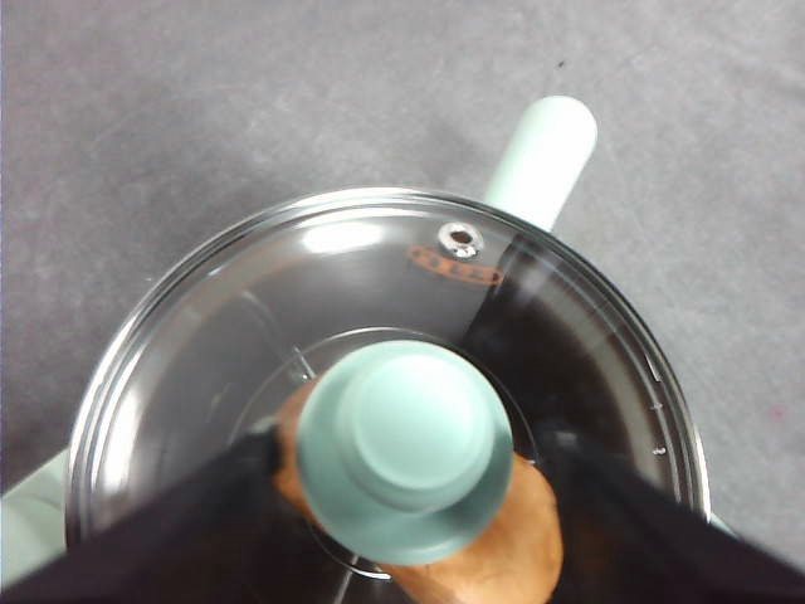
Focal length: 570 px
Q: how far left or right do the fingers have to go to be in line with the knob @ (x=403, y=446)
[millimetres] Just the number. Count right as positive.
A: -3
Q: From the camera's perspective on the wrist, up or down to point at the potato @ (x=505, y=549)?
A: down
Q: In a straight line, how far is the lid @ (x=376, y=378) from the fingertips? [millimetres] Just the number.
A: 21
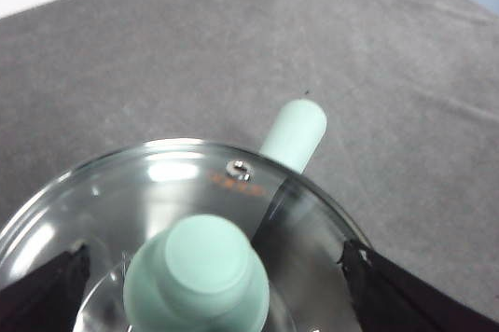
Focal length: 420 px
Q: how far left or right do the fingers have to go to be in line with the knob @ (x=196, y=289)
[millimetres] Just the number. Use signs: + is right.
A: -7
